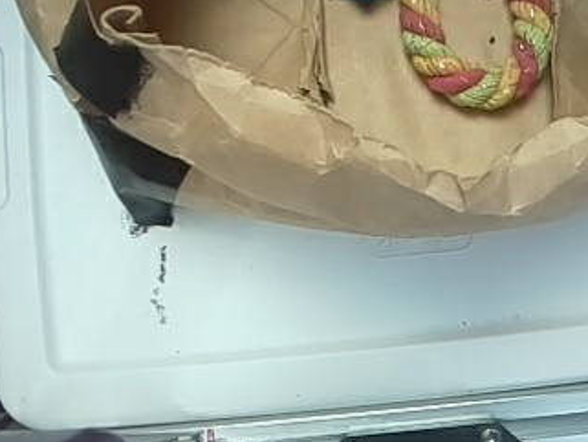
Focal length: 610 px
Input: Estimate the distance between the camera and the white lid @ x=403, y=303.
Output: 0.266 m.
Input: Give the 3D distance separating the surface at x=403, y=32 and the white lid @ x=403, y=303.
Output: 0.122 m.
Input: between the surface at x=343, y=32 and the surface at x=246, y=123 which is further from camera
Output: The surface at x=343, y=32.
